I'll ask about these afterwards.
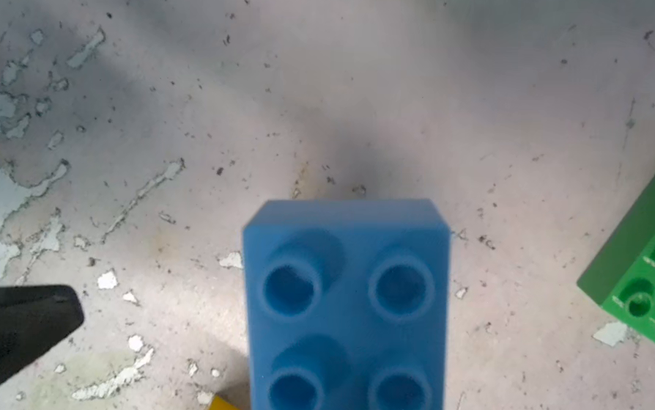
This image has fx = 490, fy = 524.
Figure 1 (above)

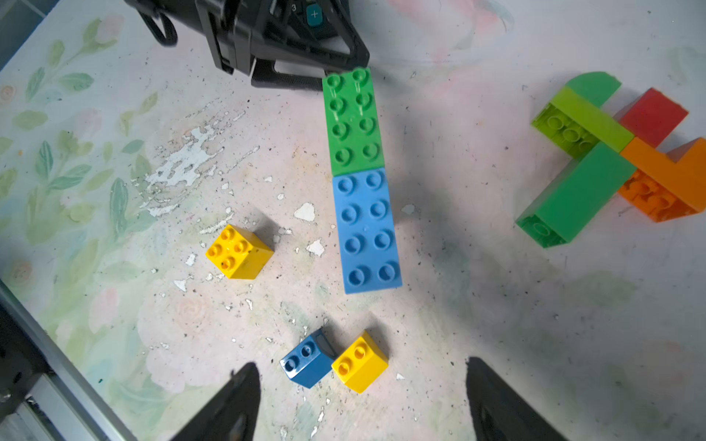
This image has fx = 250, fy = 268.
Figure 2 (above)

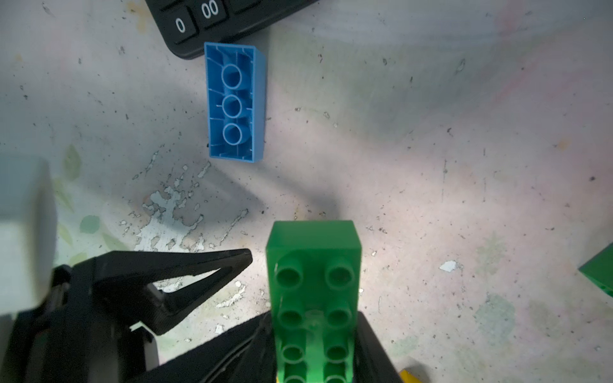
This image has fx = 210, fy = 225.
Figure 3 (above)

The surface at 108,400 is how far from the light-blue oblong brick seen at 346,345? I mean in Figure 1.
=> I'd say 16.3 centimeters.
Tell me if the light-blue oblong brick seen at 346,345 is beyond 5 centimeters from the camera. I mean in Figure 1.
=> Yes.
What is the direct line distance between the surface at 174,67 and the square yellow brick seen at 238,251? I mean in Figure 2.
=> roughly 26.3 centimeters
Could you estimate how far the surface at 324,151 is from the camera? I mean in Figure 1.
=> Maybe 17.7 centimeters.
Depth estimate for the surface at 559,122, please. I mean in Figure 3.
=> Its depth is about 14.3 centimeters.
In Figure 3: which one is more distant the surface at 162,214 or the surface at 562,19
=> I'd go with the surface at 162,214.
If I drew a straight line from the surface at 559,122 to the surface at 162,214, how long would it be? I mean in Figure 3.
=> Straight line: 31.0 centimeters.
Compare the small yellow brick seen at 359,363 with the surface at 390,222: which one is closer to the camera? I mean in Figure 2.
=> Pretty sure it's the surface at 390,222.
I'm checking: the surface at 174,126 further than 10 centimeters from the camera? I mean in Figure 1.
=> Yes.
